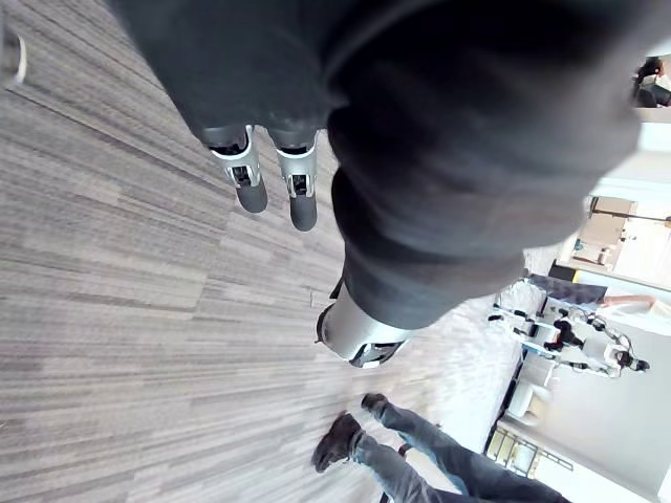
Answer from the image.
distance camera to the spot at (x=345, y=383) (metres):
1.355
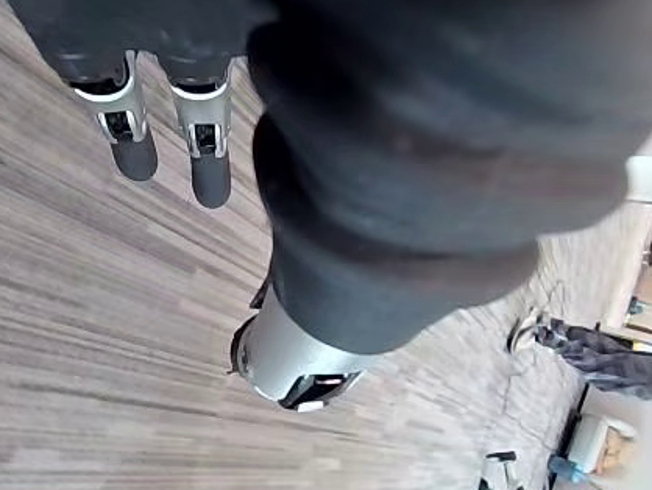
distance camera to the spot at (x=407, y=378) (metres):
1.696
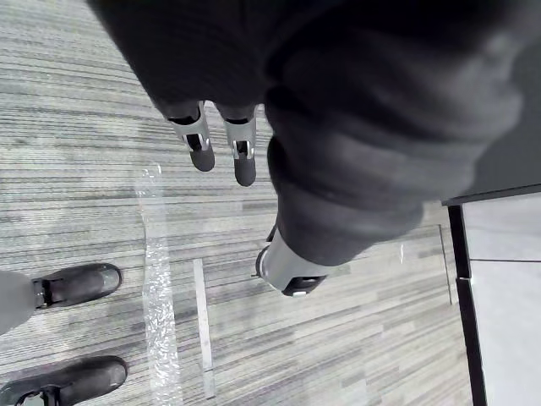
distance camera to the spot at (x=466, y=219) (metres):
0.985
